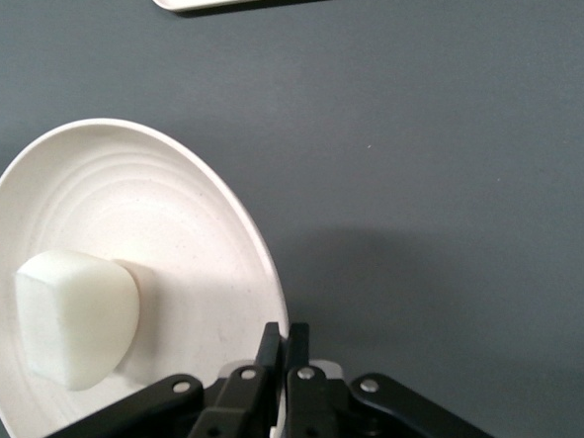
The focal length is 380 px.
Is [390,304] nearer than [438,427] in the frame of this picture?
No

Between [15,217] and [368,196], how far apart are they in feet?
0.82

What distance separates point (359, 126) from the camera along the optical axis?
1.094ft

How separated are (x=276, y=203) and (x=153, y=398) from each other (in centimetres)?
26.5

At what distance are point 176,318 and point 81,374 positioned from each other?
0.157 feet

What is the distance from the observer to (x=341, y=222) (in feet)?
1.13

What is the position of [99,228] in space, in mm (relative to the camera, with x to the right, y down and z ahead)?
(-105, 5, 212)

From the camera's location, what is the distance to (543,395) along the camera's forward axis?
0.30 metres

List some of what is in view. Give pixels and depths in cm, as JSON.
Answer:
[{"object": "bun", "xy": [74, 317], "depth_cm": 17.7}]

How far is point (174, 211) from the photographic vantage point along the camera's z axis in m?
0.19

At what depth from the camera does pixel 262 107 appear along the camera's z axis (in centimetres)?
36.2

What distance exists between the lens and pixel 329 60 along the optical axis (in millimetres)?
338

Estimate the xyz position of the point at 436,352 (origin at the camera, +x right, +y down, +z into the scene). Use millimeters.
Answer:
(124, 115, 325)

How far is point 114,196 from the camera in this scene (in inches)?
8.07

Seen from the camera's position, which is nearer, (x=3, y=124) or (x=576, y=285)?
(x=576, y=285)

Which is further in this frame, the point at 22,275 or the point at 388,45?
the point at 388,45

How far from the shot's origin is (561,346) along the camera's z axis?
294 mm

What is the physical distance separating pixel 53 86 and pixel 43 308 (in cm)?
36.7
